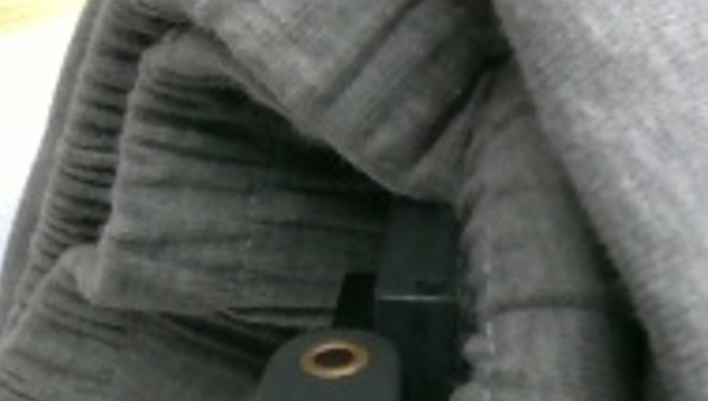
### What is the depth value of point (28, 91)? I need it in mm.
310 millimetres

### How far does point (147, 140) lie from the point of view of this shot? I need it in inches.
4.4 inches

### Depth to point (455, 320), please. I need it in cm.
8.3 centimetres

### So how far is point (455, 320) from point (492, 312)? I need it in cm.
0.7 centimetres

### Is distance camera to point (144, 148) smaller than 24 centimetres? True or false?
True

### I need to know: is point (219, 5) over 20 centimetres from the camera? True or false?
False

